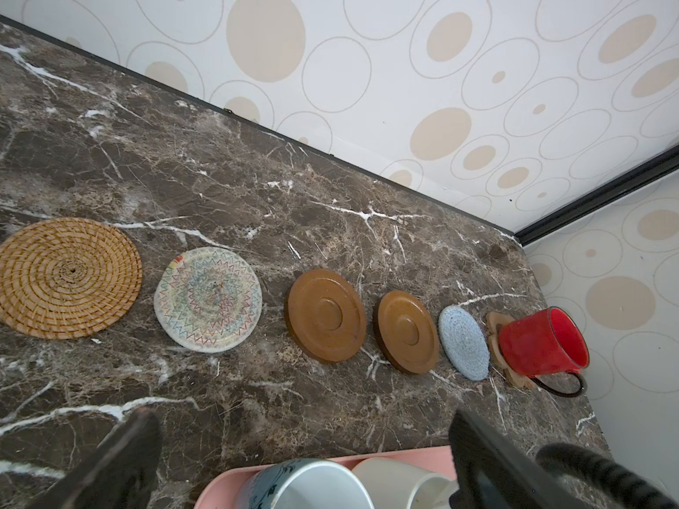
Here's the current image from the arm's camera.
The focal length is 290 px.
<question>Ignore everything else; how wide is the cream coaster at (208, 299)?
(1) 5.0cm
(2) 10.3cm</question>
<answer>(2) 10.3cm</answer>
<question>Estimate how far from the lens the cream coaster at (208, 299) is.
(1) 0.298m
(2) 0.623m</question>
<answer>(1) 0.298m</answer>
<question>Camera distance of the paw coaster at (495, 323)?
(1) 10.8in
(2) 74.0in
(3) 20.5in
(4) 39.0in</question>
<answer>(3) 20.5in</answer>
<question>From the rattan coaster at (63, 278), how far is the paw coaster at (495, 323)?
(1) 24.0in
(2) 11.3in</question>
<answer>(1) 24.0in</answer>
